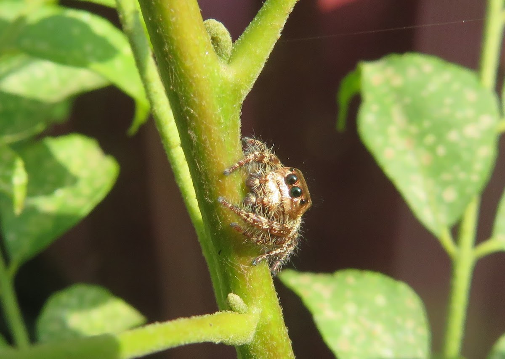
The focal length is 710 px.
I need the actual distance from the surface at (292, 211) to the green leaf at (429, 132), not the on-screen one.
Roughly 2.1 cm
The green leaf at (429, 132) — depth?
Roughly 7.7 cm
Estimate depth: the jumping spider at (270, 203).
Roughly 6.3 cm
What is the depth value of the surface at (220, 39)?
Roughly 4.9 cm
